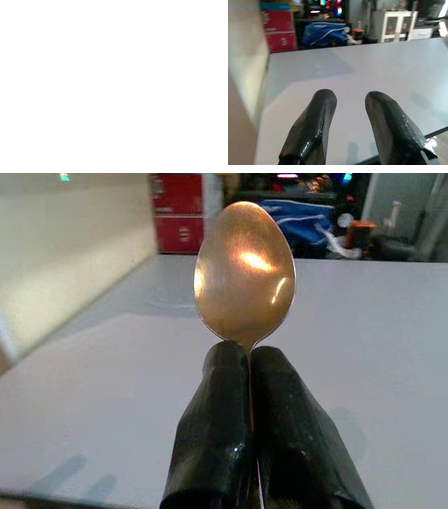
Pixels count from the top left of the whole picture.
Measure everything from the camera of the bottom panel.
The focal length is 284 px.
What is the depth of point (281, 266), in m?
0.12
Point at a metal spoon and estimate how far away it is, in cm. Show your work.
Pixel: (245, 270)
Opposite edges: (216, 334), (273, 220)
Size in the image = √((273 − 216)² + (334 − 220)²) = 127 px
Real size ≈ 5.3 cm
Depth = focal length × real size ÷ size in the image = 284 × 5.3 ÷ 127 = 11.9 cm
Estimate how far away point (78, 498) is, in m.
0.20
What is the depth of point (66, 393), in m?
0.30
